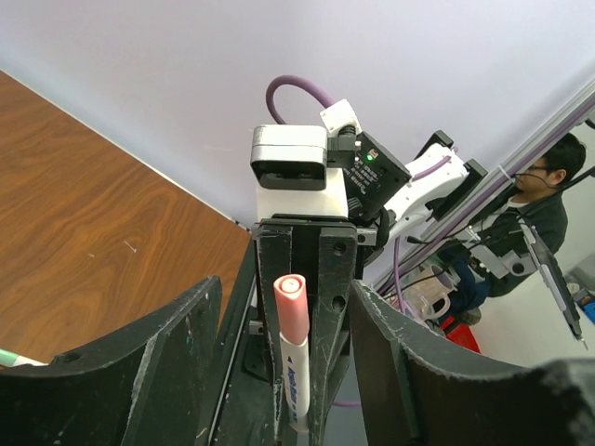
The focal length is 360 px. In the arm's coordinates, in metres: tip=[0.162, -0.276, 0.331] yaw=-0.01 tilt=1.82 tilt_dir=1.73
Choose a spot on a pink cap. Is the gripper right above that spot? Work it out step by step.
Pink cap: at (290, 287)
Spot straight below the gripper: (283, 285)
Gap right in the image ~ 0.000 m
Gap up in the image ~ -0.005 m
Image right, in the arm's axes = (cos(yaw), sin(yaw)) = (cos(-0.01), sin(-0.01)) = (1.000, -0.010)
Image up, in the arm's axes = (-sin(yaw), cos(yaw)) = (0.010, 1.000)
Move = gap right * image right + gap up * image up = 0.000 * (1.000, -0.010) + (-0.005) * (0.010, 1.000) = (0.000, -0.005) m
Goal = tip + move = (0.162, -0.276) + (0.000, -0.005) = (0.162, -0.281) m
Distance to move = sqrt(0.000**2 + (-0.005)**2) = 0.005 m
Lined up (within 0.02 m)? 0.005 < 0.02, so yes
